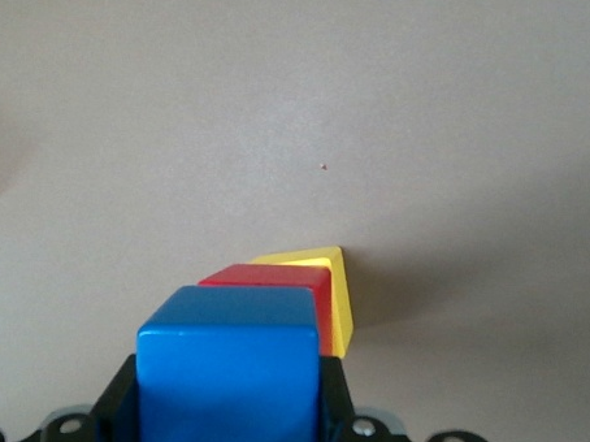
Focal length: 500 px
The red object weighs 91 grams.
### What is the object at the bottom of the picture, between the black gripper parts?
A blue block.

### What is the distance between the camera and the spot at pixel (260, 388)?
It's 5.4 in away.

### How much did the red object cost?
Can't tell from the photo.

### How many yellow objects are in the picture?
There is one yellow object.

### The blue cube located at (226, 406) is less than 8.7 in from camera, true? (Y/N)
Y

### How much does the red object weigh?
The red object weighs 91 grams.

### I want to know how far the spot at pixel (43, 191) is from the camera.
Approximately 12.7 in.

